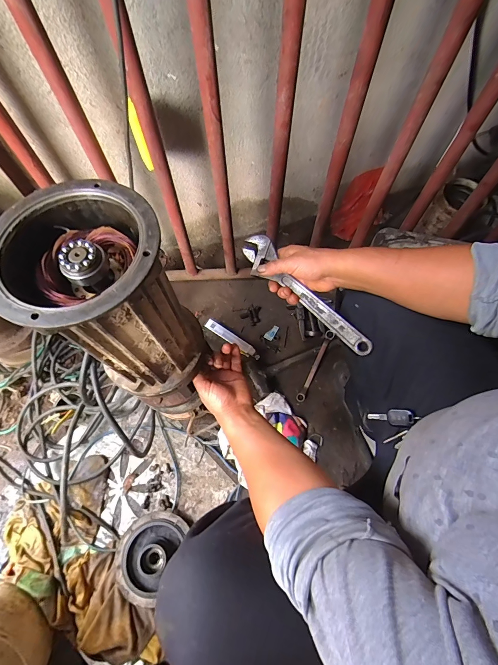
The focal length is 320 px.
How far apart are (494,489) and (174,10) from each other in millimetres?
793

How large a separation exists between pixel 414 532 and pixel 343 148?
61.4 centimetres

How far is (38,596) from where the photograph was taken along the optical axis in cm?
65.0

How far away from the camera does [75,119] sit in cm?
54.7

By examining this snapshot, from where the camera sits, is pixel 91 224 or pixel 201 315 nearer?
pixel 91 224

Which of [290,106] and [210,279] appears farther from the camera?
[210,279]

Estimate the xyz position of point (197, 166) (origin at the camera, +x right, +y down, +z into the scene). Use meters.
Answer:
(-0.130, -0.414, 0.788)

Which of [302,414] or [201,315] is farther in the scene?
[201,315]

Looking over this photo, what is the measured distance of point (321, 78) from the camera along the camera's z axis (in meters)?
0.688

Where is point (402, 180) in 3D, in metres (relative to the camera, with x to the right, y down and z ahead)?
(0.512, -0.505, 1.050)

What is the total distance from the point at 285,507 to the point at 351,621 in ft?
0.430

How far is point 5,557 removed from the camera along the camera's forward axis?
2.344 feet

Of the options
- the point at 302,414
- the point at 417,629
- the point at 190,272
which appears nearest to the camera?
the point at 417,629

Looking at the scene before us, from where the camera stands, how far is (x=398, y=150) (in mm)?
604

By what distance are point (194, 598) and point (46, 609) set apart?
57.8 cm

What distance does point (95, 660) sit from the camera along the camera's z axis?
63.5 centimetres

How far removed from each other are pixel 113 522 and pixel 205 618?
0.560 meters

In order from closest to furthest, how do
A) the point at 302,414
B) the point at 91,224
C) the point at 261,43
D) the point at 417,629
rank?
1. the point at 417,629
2. the point at 91,224
3. the point at 261,43
4. the point at 302,414

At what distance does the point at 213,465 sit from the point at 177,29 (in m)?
0.899

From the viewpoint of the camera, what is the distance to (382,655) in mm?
198

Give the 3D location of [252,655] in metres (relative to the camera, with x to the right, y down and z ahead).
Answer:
(0.004, 0.307, 0.300)

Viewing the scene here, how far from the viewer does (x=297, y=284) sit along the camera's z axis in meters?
0.556

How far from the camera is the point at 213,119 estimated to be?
1.796 feet
